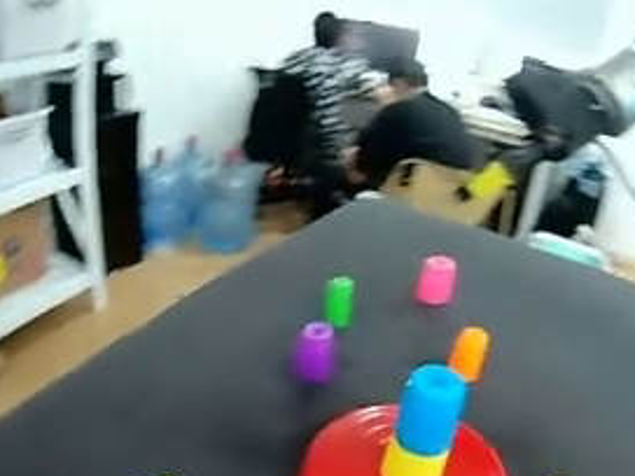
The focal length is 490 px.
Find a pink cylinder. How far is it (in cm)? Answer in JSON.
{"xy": [440, 274], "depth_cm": 64.8}
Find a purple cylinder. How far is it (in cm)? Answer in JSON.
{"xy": [316, 355], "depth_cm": 48.0}
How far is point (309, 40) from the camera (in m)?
2.779
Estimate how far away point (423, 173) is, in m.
1.540
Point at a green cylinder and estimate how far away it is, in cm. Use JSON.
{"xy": [342, 288], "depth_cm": 56.4}
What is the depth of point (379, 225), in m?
0.902
